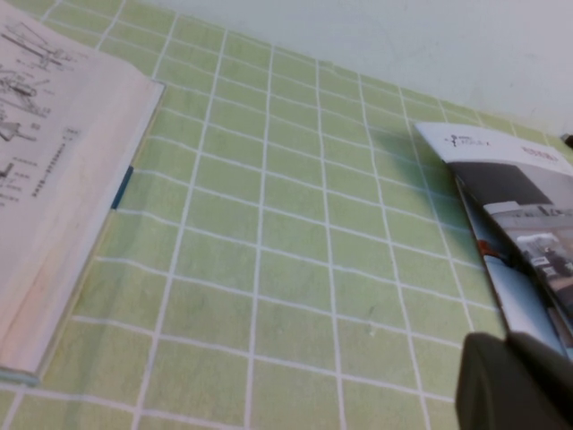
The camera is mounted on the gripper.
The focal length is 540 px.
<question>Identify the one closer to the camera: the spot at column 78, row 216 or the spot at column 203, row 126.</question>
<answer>spot at column 78, row 216</answer>
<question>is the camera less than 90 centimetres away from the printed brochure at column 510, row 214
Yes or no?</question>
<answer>yes</answer>
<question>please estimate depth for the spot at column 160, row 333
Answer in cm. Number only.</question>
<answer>27.0</answer>
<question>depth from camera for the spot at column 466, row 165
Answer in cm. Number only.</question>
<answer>44.7</answer>
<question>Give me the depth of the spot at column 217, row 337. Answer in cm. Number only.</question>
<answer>28.0</answer>
